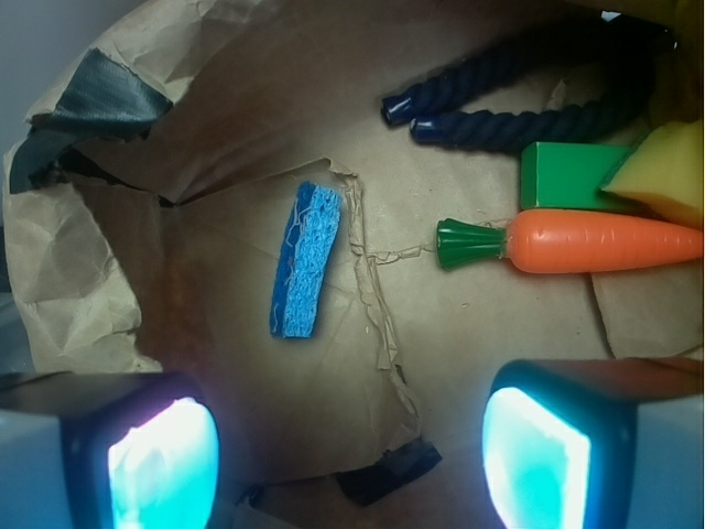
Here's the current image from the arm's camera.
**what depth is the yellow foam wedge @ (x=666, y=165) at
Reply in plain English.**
Around 13.0 centimetres.

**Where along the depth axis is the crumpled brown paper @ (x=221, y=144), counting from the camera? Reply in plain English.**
Roughly 17.6 centimetres.

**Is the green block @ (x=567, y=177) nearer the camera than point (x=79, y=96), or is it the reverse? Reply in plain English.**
Going with point (x=79, y=96).

